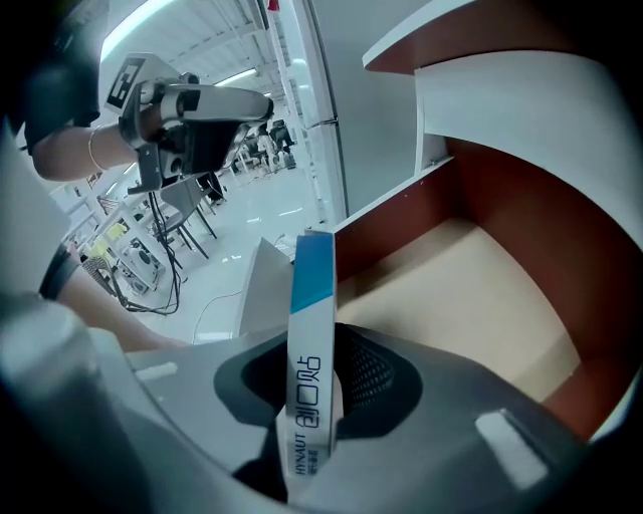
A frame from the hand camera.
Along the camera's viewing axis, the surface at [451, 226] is 7.5 inches out.
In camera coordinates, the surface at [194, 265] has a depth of 44.7 inches.
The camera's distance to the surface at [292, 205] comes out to 63.9 inches.
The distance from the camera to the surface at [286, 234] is 48.6 inches.
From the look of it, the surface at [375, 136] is 16.8 inches from the camera.
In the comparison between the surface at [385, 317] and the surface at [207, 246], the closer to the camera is the surface at [385, 317].
